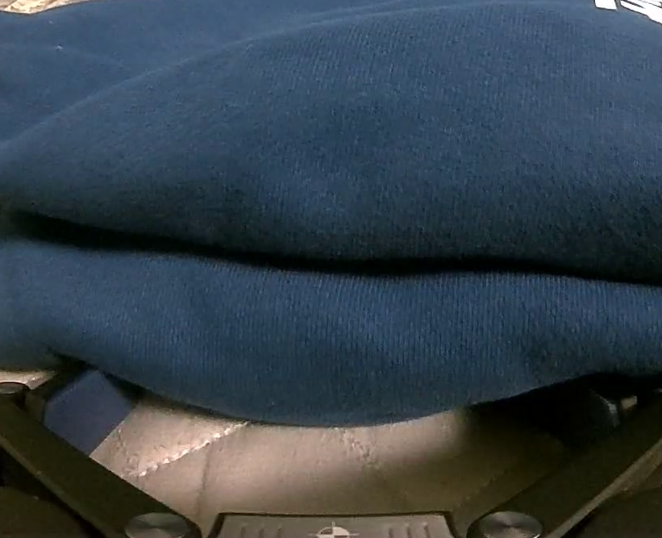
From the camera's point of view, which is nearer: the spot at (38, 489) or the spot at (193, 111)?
spot at (38, 489)
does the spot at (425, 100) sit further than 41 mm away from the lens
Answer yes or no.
Yes.
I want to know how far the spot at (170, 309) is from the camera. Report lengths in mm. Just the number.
106
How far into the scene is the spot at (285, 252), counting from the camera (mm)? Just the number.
99
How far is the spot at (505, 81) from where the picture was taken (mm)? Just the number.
88
